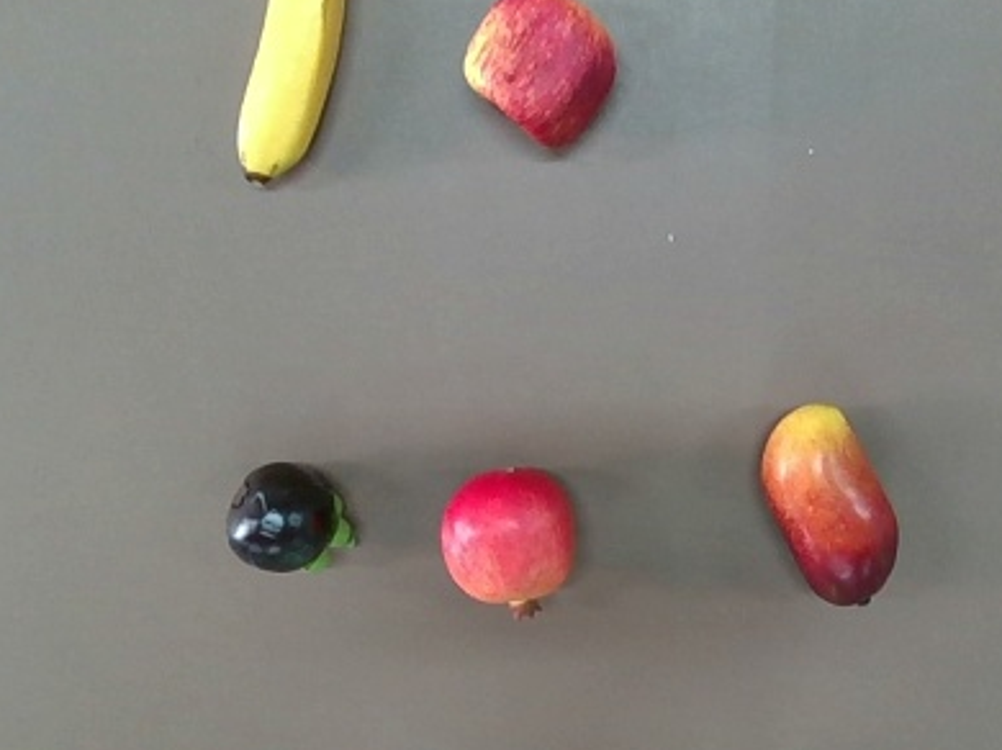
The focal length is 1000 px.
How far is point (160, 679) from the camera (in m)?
0.637
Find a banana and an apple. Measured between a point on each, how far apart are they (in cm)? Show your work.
Banana: pixel (299, 11), depth ≈ 50.0 cm
Apple: pixel (538, 65), depth ≈ 48.5 cm
Offset across the image ≈ 12.7 cm
Depth offset = 50.0 - 48.5 = 1.5 cm
Distance = √(offset across the image² + depth offset²) = √(12.7² + 1.5²) = 12.8 cm
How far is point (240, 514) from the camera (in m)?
0.549
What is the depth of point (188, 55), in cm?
53.3
